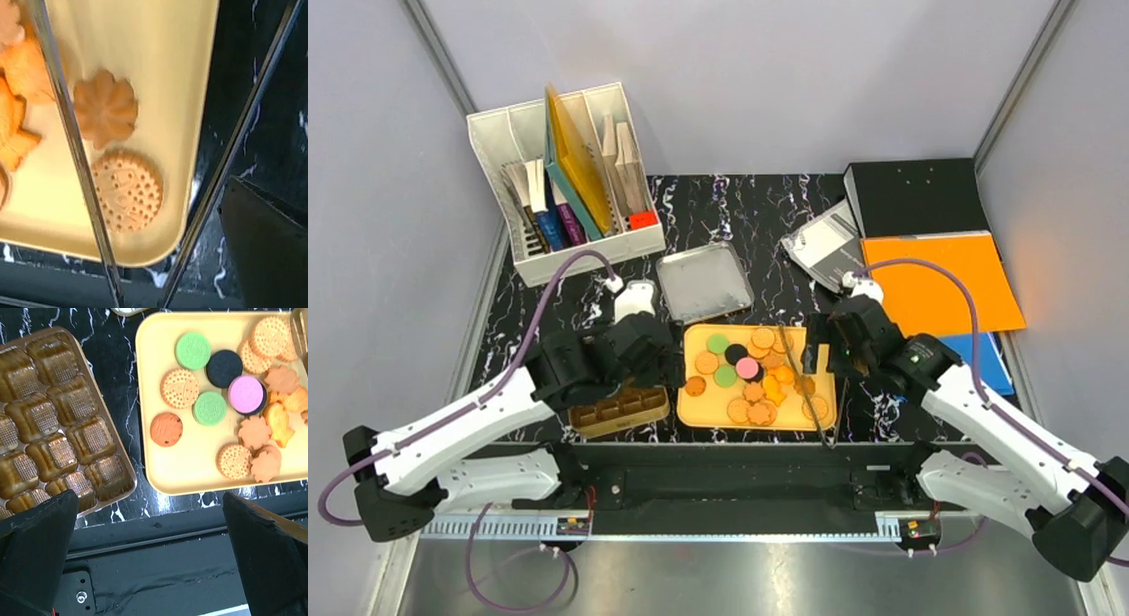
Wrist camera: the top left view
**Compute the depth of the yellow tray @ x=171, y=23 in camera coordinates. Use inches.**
Around 10 in.

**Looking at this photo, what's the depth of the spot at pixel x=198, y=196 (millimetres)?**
It's about 275 mm away.

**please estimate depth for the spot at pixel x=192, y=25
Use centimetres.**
The spot at pixel x=192, y=25 sits about 25 cm away.

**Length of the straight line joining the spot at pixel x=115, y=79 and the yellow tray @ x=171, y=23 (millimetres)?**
Roughly 45 mm in a straight line.

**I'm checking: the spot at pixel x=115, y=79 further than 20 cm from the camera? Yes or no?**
Yes.

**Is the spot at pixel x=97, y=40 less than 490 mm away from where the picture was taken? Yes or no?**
Yes.

